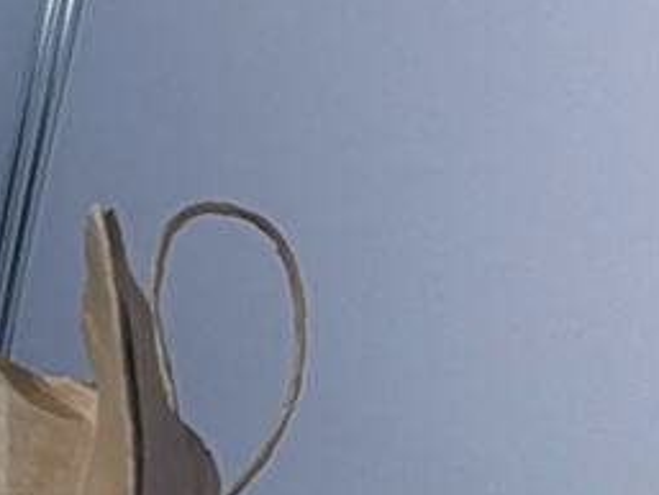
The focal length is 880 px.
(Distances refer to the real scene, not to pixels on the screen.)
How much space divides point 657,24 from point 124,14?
1.648 feet

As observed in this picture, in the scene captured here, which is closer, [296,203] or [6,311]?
[296,203]

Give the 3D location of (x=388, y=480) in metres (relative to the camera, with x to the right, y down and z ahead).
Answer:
(0.050, 0.179, 0.674)

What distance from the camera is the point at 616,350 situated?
1.944ft

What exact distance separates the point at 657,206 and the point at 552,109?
10.2cm

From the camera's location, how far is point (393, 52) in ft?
2.25

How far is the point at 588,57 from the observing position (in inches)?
23.82

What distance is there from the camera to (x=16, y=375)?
0.524ft

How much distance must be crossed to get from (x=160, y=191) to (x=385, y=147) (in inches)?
9.15

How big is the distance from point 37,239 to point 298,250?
12.68 inches

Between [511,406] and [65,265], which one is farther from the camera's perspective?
[65,265]

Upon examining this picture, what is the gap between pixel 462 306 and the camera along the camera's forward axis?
0.65 meters

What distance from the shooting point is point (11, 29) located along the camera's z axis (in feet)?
2.75

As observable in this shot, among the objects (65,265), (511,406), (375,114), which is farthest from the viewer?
(65,265)

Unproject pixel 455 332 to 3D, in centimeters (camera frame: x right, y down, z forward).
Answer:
(9.4, 6.1, 65.3)

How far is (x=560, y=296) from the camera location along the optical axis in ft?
2.01

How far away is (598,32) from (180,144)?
1.259 ft

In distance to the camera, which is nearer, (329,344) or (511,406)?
(511,406)

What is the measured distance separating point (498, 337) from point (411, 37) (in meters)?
0.23

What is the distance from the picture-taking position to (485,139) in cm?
64.5

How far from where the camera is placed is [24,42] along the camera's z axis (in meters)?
0.86

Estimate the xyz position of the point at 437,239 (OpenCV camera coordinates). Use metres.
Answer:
(0.081, -0.006, 0.663)

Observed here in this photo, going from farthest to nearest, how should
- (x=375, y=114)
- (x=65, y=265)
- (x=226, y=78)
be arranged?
(x=65, y=265) → (x=226, y=78) → (x=375, y=114)
